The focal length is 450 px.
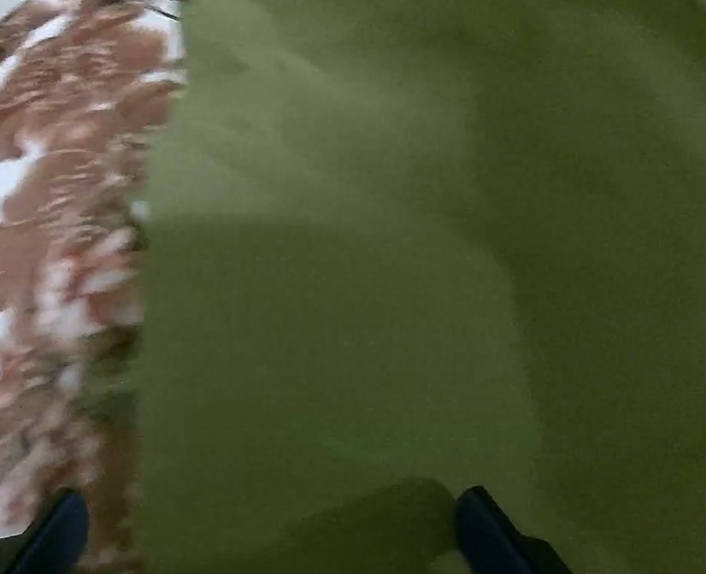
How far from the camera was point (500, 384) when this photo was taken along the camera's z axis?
6.08 inches

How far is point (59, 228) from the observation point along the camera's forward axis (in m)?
0.235

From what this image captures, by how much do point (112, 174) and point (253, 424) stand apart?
20.0 centimetres

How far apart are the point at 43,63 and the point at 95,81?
0.101 metres

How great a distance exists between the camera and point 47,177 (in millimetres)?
266

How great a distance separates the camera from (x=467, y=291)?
0.172 meters

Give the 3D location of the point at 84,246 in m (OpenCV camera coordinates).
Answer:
(-0.149, -0.029, 0.223)

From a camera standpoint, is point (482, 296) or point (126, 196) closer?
point (482, 296)

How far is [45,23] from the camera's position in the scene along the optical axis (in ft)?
1.234

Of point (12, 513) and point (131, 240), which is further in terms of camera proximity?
point (131, 240)

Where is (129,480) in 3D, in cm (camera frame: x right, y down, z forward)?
(-8.9, 7.7, 15.4)

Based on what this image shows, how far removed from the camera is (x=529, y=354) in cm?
16.0

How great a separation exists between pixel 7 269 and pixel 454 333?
0.260 m

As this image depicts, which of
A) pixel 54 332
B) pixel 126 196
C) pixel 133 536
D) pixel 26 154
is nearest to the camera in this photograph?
pixel 133 536

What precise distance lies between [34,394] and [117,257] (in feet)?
0.275

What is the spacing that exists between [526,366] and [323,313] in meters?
0.079

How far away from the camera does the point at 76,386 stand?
177 millimetres

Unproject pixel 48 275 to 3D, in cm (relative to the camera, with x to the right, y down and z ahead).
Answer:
(-17.1, -1.3, 21.5)

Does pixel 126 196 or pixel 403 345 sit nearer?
pixel 403 345

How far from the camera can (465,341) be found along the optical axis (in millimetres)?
162

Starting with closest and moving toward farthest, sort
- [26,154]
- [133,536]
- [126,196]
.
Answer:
1. [133,536]
2. [126,196]
3. [26,154]

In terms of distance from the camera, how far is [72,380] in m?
0.179

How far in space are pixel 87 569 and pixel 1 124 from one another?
0.403m
